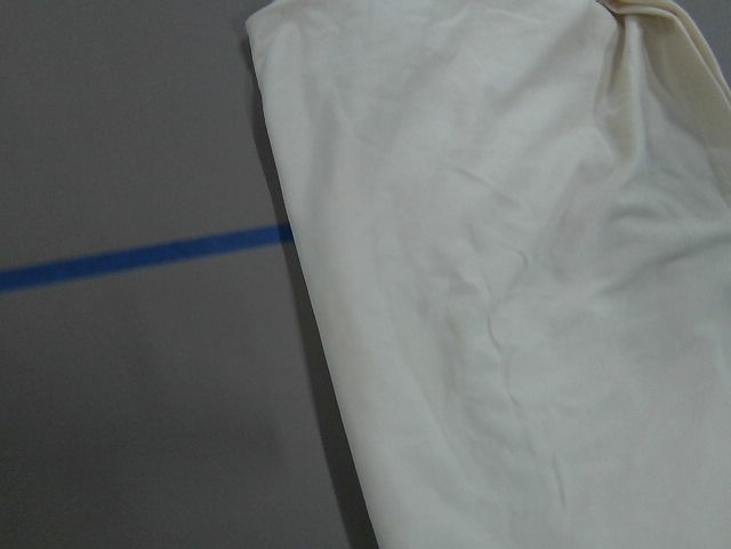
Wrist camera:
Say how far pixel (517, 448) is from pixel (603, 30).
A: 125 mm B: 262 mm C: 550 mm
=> B
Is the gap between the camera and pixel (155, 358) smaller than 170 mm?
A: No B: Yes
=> A
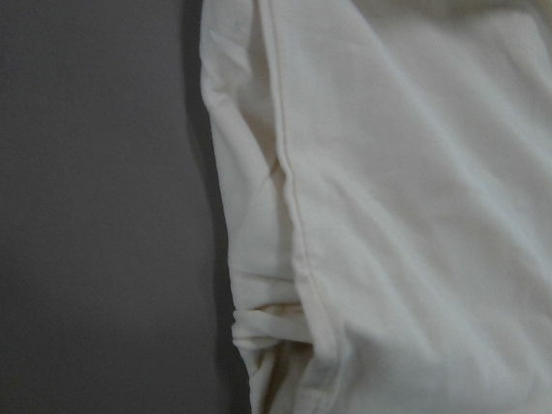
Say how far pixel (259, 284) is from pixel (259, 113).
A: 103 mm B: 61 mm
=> B
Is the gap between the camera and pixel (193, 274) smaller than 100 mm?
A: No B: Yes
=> A
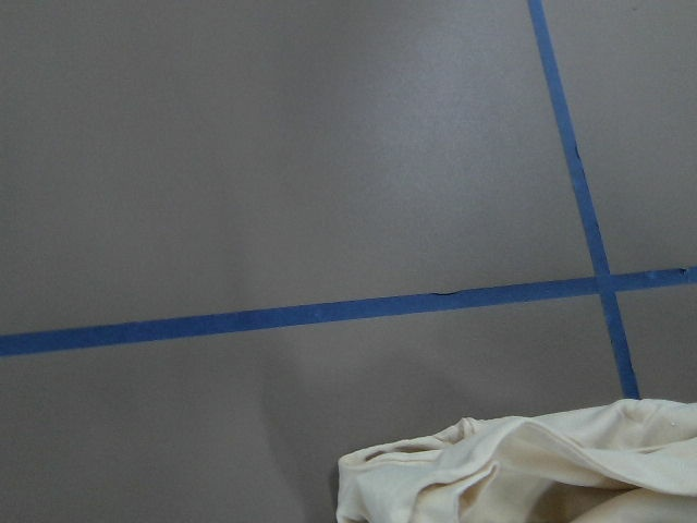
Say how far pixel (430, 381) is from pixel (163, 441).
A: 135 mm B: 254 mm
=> A
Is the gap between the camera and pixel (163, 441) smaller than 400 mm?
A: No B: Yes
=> B
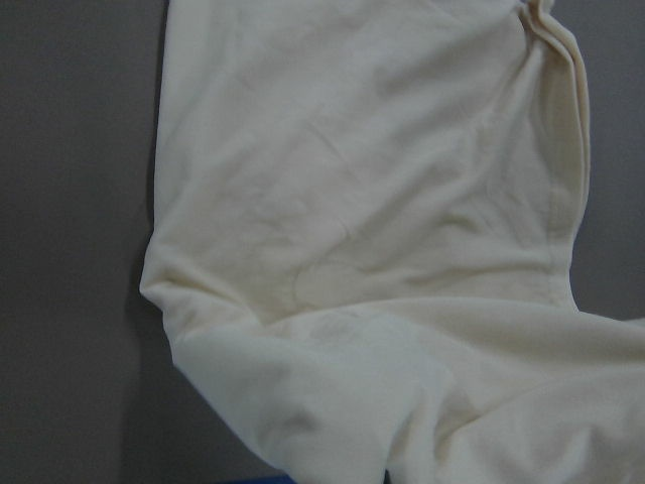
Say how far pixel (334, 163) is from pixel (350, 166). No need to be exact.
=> 11 mm
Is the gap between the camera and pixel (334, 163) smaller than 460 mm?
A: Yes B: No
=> A
